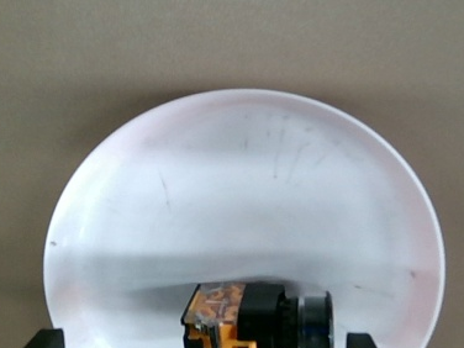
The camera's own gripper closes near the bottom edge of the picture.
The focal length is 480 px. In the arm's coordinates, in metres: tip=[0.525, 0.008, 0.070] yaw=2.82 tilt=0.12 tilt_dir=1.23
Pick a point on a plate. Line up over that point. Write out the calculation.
Plate: pixel (226, 185)
Going straight down, the gripper lands at: (218, 254)
Error right in the picture ≈ 0.005 m
Error up in the picture ≈ 0.035 m
Picture right, in the arm's axes = (cos(yaw), sin(yaw)) = (cos(2.82), sin(2.82)) = (-0.949, 0.316)
Picture up, in the arm's axes = (-sin(yaw), cos(yaw)) = (-0.316, -0.949)
Move = error right * picture right + error up * picture up = 0.005 * (-0.949, 0.316) + 0.035 * (-0.316, -0.949) = (-0.016, -0.032) m
Target = tip + move = (0.525, 0.008) + (-0.016, -0.032) = (0.509, -0.024) m
Length of the move = sqrt((-0.016)^2 + (-0.032)^2) = 0.036 m
Lined up before moving (within 0.02 m)? 0.036 >= 0.02, so no
